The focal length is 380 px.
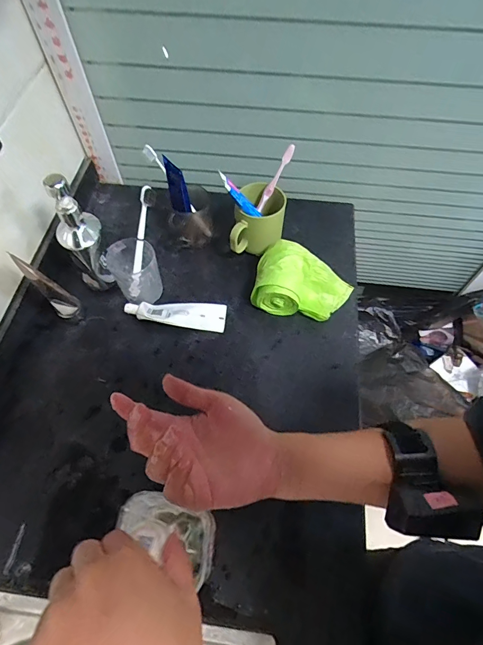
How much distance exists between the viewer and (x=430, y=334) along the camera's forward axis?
3.424 ft

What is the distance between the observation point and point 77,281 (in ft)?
2.14

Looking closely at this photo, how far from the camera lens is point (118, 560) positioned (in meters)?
0.20

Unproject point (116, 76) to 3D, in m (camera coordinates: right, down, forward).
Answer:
(-0.211, -0.414, 0.636)

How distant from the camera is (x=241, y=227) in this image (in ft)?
2.03

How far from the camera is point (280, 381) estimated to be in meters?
0.57

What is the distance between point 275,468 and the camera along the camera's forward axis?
0.31 meters

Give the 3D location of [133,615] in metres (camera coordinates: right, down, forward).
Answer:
(-0.052, 0.141, 0.181)

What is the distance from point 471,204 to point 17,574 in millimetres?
954

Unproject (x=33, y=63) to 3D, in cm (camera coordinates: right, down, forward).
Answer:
(-32.8, -40.6, 59.2)

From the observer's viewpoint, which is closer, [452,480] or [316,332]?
[452,480]

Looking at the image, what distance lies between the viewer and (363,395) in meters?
0.87

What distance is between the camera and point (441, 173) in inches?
28.10

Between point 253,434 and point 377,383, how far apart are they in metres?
0.66

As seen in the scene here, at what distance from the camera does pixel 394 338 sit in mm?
992

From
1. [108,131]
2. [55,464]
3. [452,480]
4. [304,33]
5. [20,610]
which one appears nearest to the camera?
[452,480]

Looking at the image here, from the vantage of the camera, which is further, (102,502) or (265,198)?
(265,198)

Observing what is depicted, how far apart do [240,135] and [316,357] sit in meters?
0.43

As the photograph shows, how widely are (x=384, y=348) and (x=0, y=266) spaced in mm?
861

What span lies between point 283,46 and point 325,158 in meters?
0.19

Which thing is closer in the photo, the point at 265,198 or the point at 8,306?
the point at 8,306

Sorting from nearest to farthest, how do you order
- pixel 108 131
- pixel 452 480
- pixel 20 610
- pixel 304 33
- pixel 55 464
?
pixel 452 480 < pixel 20 610 < pixel 55 464 < pixel 304 33 < pixel 108 131

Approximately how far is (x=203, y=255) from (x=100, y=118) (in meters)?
0.31
